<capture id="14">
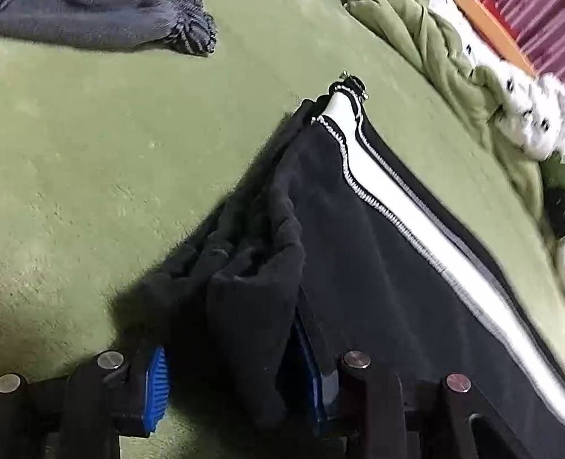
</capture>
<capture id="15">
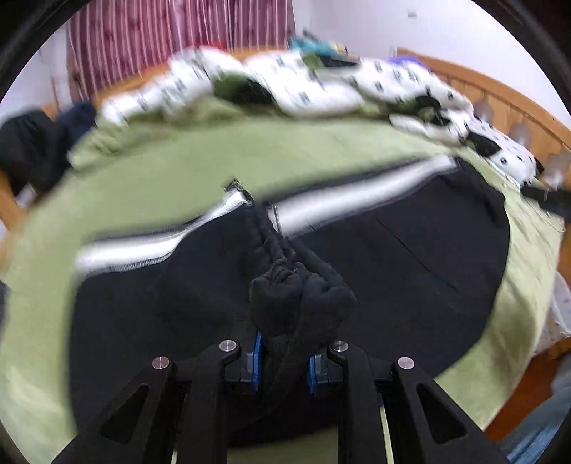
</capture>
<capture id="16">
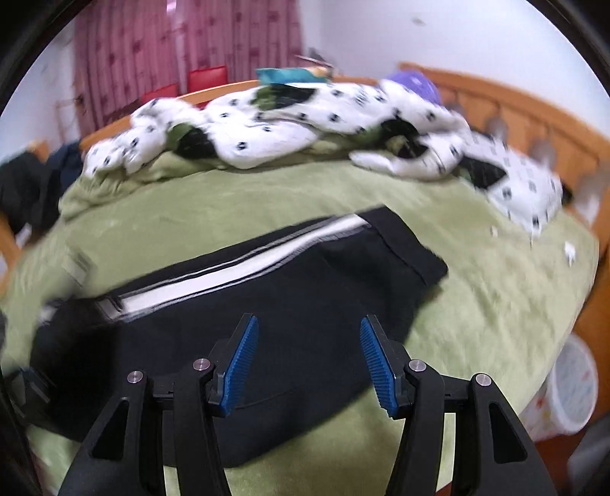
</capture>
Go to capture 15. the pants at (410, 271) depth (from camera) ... 20 centimeters
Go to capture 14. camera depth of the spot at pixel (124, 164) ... 12 centimeters
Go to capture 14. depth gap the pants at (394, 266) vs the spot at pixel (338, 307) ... 4 centimeters
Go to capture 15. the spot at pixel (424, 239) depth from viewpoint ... 22 centimeters
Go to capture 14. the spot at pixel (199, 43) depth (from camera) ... 18 centimeters
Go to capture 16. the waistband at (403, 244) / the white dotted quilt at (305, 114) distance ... 49 centimeters
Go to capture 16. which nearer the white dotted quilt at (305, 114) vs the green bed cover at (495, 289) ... the green bed cover
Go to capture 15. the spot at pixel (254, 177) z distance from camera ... 34 centimeters
